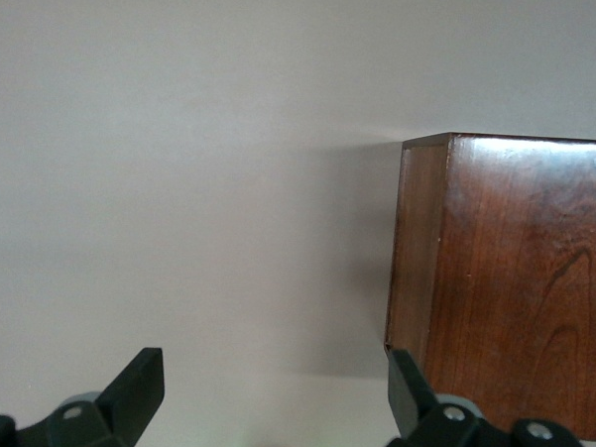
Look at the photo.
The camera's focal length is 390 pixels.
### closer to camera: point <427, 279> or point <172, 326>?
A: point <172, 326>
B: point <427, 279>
B

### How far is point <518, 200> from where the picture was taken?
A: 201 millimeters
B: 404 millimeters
B

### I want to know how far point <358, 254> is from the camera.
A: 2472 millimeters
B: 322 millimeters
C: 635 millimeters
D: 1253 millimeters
C

